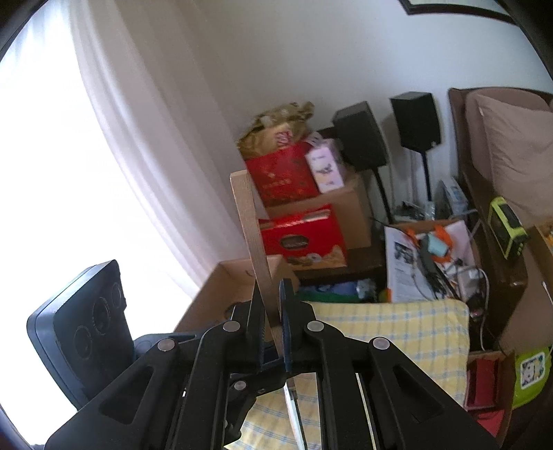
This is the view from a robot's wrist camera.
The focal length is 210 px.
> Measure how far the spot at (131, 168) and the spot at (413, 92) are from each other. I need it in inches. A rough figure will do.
Roughly 40 inches.
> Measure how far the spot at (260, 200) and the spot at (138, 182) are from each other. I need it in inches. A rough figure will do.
Roughly 19 inches.
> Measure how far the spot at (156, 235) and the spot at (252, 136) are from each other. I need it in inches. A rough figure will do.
Roughly 19 inches.
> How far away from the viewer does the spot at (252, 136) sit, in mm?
I'd estimate 737 millimetres.
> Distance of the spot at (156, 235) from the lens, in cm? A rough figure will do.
Close to 50 centimetres.
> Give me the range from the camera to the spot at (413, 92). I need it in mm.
Estimated at 578 millimetres.
